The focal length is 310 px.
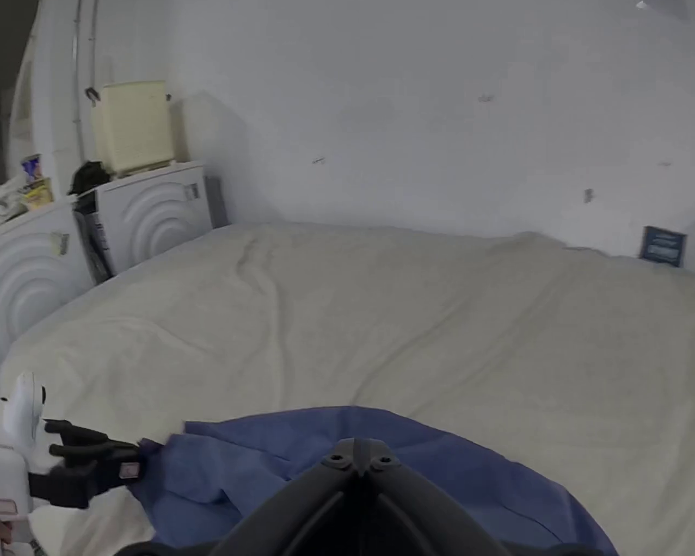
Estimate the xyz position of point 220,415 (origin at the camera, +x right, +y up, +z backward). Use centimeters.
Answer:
(-15.7, -16.5, -33.3)

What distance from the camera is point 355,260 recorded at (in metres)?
0.756

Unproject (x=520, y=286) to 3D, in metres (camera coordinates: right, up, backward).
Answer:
(0.346, -0.013, -0.560)

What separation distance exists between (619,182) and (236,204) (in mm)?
1623

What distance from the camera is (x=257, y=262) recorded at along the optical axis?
0.807 m

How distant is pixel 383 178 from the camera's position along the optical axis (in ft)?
3.563

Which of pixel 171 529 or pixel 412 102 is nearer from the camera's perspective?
pixel 171 529

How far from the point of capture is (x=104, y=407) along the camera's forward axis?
343mm

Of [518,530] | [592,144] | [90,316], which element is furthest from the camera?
[592,144]

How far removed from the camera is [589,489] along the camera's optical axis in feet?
0.599

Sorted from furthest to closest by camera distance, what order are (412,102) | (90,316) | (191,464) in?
1. (412,102)
2. (90,316)
3. (191,464)

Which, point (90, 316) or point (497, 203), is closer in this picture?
point (90, 316)

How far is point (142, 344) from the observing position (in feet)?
1.604

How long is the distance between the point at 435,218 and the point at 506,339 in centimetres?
70.5

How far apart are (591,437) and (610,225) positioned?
842mm

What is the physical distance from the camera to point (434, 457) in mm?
240

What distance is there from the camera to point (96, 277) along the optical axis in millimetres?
957

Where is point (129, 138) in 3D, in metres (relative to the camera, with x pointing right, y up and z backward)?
(-1.043, 0.691, -1.162)

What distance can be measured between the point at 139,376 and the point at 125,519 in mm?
252

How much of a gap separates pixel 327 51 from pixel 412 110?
1.377 feet

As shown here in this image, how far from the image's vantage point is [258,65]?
44.65 inches

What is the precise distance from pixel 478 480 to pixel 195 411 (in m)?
0.334
